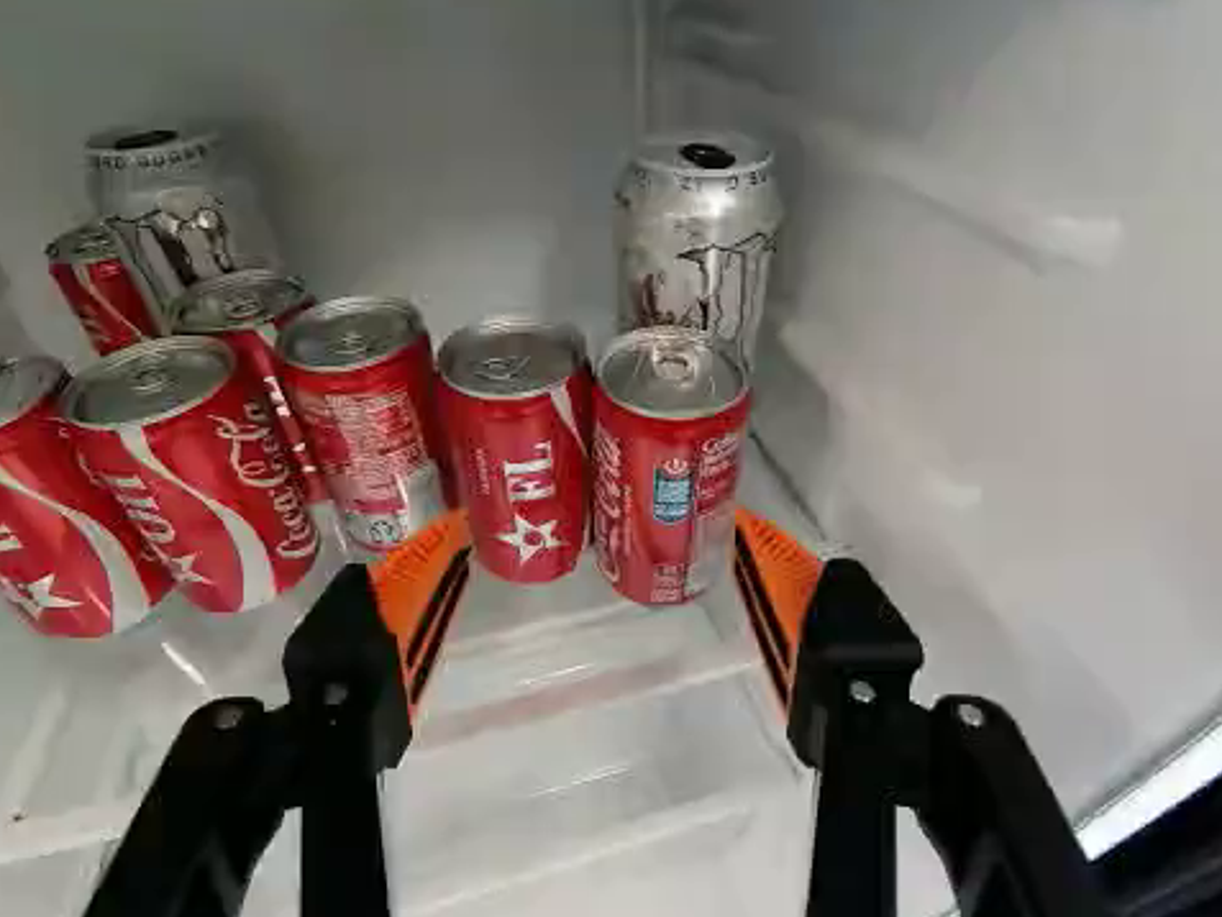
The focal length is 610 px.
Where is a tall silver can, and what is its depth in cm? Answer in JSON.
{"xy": [700, 244], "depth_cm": 22.4}
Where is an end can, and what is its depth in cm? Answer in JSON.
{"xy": [672, 470], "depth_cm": 20.4}
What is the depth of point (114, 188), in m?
0.249
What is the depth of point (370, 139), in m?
0.346
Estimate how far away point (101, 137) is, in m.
0.258
